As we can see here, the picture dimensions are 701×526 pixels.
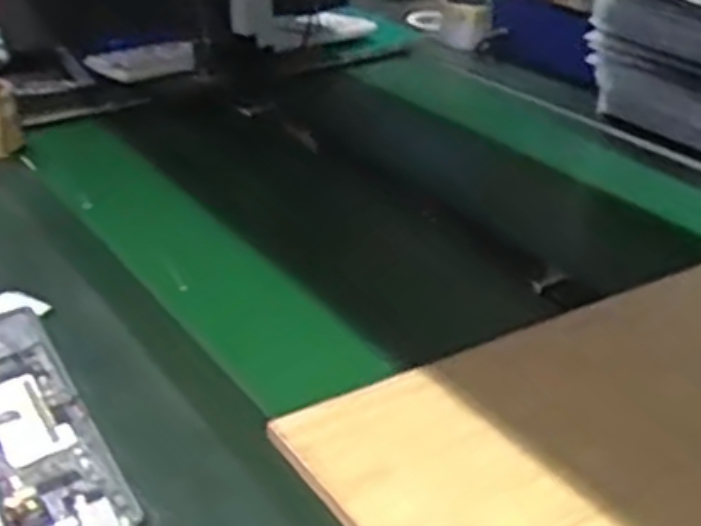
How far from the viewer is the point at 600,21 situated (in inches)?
47.92

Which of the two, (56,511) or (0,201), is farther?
(0,201)

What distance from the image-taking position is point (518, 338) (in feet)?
2.62

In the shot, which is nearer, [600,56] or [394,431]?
[394,431]

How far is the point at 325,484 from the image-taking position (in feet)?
2.17

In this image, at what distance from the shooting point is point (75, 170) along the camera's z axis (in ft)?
4.09

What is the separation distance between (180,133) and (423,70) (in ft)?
1.32

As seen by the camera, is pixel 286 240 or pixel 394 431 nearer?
pixel 394 431

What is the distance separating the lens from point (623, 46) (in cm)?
121.1

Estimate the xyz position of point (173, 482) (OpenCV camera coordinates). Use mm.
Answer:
(-140, 175, 789)

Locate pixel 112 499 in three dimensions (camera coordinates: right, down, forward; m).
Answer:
(-0.134, 0.134, 0.559)

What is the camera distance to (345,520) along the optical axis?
2.071 feet

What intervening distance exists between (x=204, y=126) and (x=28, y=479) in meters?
0.81

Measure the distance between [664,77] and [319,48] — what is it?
545mm

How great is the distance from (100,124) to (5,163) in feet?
0.59

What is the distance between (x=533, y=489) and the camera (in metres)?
0.64

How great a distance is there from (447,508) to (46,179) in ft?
2.54

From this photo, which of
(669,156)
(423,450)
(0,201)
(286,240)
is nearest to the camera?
(423,450)

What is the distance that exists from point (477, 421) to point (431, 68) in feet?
3.01

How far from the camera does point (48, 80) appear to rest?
1.39 meters

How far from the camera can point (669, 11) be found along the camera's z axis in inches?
44.79

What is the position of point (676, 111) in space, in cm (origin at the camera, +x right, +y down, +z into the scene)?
(38.6, -18.0, 119.1)

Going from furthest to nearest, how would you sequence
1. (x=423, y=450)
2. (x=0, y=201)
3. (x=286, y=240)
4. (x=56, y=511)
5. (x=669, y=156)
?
(x=286, y=240), (x=669, y=156), (x=0, y=201), (x=423, y=450), (x=56, y=511)
